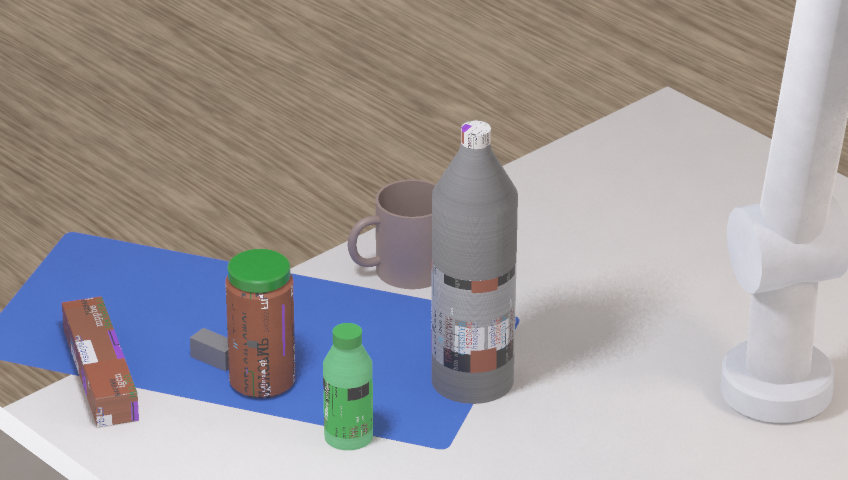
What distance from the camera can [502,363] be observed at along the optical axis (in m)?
3.246

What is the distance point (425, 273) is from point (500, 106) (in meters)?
1.931

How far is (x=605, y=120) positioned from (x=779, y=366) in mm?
625

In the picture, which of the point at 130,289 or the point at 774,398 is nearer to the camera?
the point at 774,398

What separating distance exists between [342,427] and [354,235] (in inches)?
12.25

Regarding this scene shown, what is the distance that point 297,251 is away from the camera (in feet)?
16.249

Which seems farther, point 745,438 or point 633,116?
point 633,116

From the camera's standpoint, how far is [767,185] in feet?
10.207

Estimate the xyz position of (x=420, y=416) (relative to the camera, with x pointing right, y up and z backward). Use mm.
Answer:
(-4, -185, -3240)

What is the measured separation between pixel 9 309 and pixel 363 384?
0.475 m

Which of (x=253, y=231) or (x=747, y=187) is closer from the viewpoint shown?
(x=747, y=187)

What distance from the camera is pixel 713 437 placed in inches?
126.39

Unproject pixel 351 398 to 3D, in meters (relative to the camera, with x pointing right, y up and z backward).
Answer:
(-0.074, -0.162, -3.154)

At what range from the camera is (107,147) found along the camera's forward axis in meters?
5.224

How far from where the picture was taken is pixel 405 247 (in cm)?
341.4

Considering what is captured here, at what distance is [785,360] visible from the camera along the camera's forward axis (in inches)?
126.53

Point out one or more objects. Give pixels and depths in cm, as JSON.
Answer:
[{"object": "jar", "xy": [260, 323], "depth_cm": 320.8}, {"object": "bottle", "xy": [474, 273], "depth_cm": 317.1}]

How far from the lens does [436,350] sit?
10.664ft
